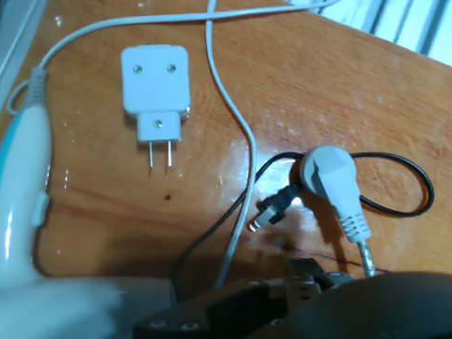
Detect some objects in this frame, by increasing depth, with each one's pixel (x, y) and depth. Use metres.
1. white power plug: [329, 171], 0.273 m
2. white plug adapter: [156, 88], 0.277 m

